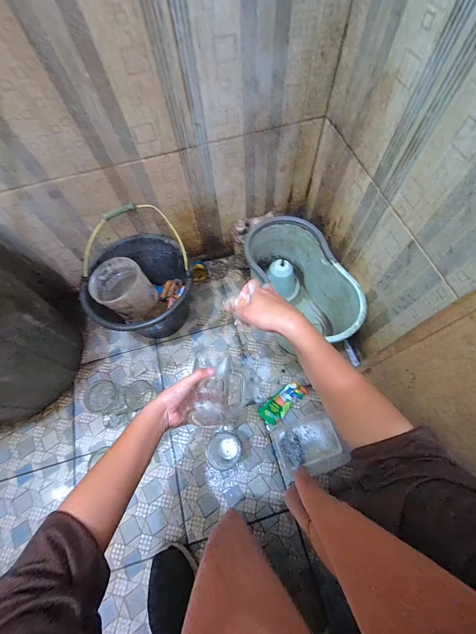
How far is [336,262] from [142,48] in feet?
1.789

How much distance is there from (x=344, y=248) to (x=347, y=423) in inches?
18.24

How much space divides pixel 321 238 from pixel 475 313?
47.9 centimetres

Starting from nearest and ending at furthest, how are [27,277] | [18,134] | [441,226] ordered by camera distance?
[441,226] < [18,134] < [27,277]

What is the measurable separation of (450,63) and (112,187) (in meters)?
0.602

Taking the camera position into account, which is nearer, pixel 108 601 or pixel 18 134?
pixel 18 134

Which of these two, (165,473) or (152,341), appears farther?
(152,341)

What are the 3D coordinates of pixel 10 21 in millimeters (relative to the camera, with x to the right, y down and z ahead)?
(-305, -397, 346)

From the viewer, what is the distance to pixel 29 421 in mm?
700

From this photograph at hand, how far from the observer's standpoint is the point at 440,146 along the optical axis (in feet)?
1.141

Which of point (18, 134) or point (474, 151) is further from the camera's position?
point (18, 134)

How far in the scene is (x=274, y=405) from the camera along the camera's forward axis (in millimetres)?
657

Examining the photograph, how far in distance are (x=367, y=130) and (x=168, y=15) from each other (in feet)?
1.194

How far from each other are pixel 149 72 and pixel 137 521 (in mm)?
903

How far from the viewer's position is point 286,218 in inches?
28.04

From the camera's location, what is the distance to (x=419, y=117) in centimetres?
36.6

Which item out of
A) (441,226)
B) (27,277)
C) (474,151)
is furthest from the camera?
(27,277)

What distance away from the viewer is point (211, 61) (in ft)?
1.450

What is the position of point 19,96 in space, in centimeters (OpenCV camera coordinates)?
(-34.8, -35.1, 41.1)

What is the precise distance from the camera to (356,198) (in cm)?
54.7

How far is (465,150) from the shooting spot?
317mm

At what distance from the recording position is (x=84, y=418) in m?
0.704

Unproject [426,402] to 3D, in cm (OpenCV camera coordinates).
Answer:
(25.6, 11.6, 35.0)
